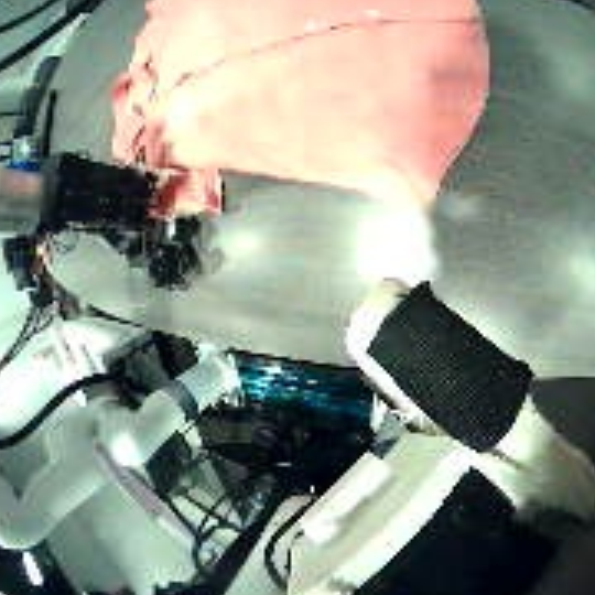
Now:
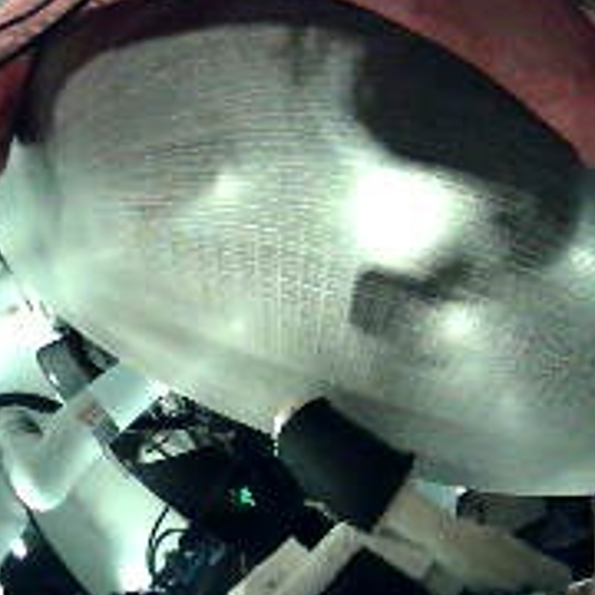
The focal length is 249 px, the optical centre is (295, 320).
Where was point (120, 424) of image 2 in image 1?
[201, 405]
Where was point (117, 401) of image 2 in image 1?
[200, 387]
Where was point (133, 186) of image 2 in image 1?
[262, 243]
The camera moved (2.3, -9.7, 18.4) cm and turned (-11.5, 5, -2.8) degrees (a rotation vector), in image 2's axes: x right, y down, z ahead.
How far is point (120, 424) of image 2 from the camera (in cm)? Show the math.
In image 1: (201, 405)
Lens distortion: too large to triangulate
Depth by eye ≈ 33.1 cm
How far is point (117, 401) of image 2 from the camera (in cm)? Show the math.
In image 1: (200, 387)
Lens distortion: too large to triangulate
Depth by eye ≈ 33.2 cm
